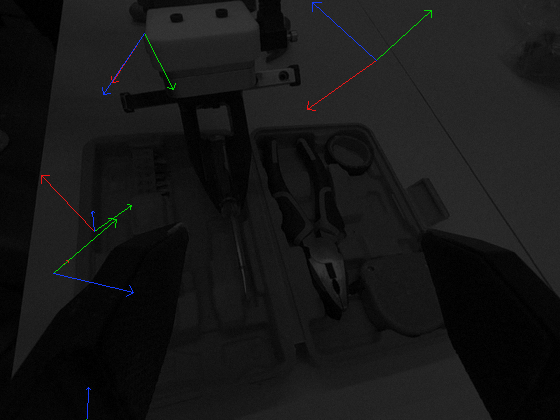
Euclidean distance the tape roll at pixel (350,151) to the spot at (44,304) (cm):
26.4
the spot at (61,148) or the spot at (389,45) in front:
spot at (61,148)
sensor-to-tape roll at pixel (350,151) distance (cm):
32.0
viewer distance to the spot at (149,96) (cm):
22.5
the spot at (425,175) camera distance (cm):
34.3
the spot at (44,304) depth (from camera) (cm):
21.4
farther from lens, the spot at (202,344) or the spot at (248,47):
spot at (202,344)
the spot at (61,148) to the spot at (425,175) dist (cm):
33.2
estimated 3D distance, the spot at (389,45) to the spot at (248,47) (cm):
38.7
